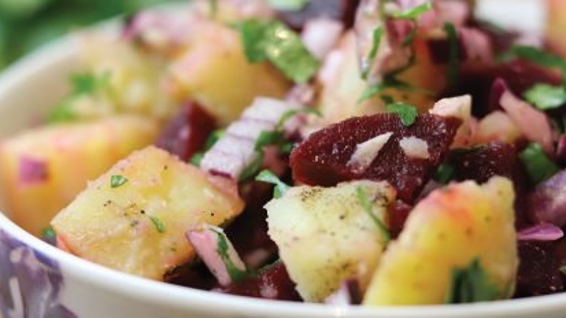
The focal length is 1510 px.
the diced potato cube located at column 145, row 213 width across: 2.0 cm
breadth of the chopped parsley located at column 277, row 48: 0.7 cm
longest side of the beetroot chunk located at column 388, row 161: 2.5 cm
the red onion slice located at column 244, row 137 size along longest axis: 1.7 cm
